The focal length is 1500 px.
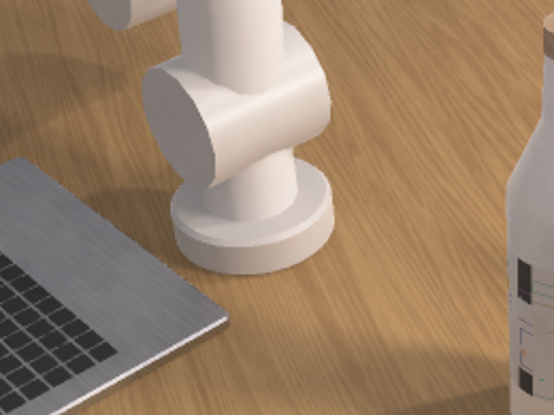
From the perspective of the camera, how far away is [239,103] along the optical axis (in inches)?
43.82

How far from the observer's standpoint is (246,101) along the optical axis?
1115 millimetres

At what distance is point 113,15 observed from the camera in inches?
52.21

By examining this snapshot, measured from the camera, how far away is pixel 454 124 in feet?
4.37

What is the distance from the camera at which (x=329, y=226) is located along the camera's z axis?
1.21 m

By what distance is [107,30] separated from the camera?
1.54 meters
